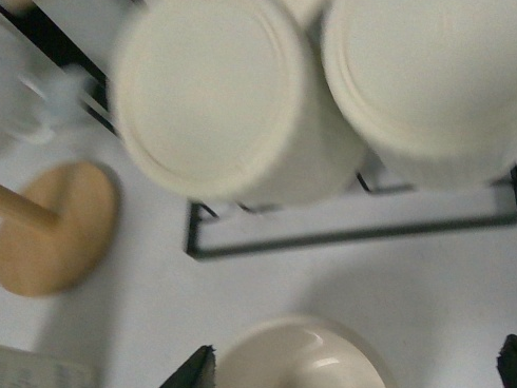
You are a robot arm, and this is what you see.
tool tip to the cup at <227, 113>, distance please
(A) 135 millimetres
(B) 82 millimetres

B

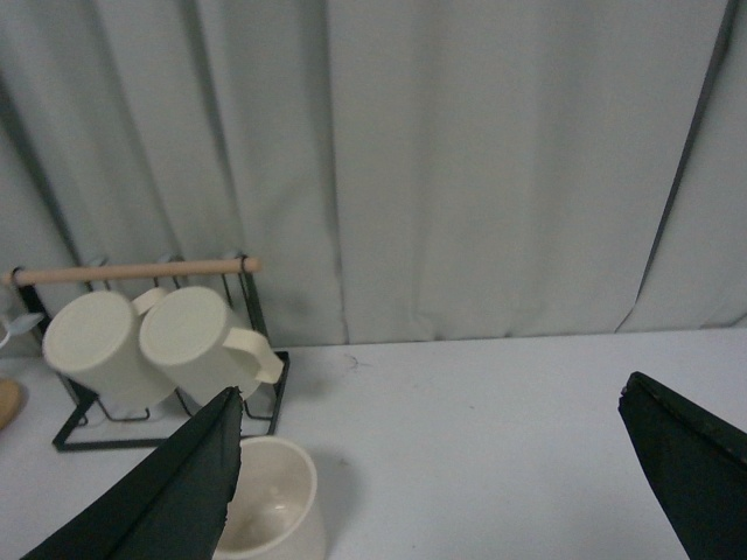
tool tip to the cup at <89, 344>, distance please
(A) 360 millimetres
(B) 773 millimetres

A

